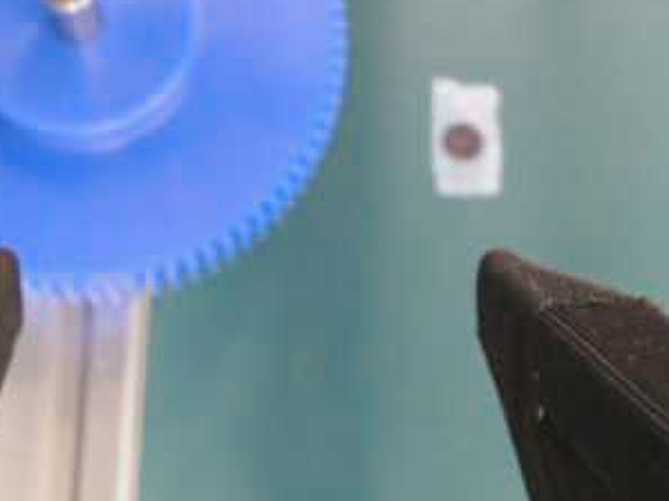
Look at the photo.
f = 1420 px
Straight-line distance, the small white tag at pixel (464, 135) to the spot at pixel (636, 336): 28 centimetres.
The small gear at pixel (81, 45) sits 33 centimetres from the camera.
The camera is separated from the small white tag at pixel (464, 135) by 41 centimetres.
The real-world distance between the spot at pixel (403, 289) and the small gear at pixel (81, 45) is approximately 12 centimetres.
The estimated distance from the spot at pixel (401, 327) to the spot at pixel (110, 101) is 11 centimetres.
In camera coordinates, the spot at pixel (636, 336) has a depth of 13 centimetres.
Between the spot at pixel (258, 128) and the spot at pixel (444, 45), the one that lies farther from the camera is the spot at pixel (444, 45).
